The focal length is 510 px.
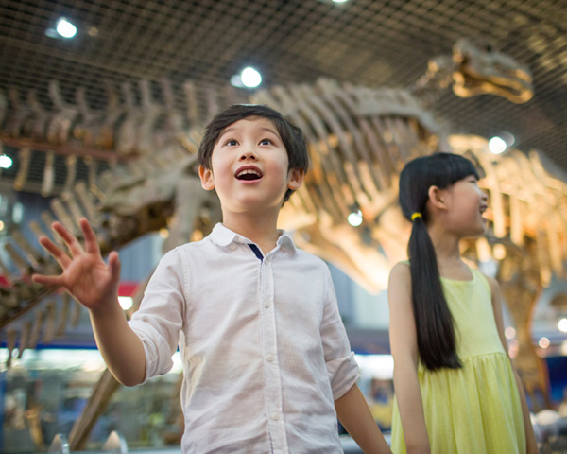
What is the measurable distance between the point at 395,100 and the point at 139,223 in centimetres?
159

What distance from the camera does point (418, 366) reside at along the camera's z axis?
40.7 inches

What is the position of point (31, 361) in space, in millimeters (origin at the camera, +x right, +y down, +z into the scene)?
(-1839, 984, 3760)

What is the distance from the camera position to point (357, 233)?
2.88 meters

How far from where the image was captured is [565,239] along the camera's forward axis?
340cm

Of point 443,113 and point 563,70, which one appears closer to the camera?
point 563,70

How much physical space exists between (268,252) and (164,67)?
2.64 m

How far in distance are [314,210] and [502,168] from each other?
1325 mm

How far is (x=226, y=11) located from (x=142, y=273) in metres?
3.64

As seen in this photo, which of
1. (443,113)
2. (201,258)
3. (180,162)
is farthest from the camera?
(443,113)

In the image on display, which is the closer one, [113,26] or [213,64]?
[113,26]

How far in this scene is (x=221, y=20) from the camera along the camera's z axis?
9.06 ft

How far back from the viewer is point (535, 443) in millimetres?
1040

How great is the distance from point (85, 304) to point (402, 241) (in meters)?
2.46

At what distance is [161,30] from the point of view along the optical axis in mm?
2805

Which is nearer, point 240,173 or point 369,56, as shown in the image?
point 240,173

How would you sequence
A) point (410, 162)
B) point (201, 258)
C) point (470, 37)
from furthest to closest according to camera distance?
point (470, 37) → point (410, 162) → point (201, 258)

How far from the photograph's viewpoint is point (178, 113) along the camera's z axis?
288cm

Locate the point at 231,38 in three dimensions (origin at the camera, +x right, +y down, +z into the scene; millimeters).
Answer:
(-293, -1072, 2926)

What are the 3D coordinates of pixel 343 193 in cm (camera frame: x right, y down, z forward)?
(32, -18, 278)

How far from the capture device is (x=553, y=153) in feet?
14.5

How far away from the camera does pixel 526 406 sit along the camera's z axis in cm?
109

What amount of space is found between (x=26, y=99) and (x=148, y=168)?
4.03 ft
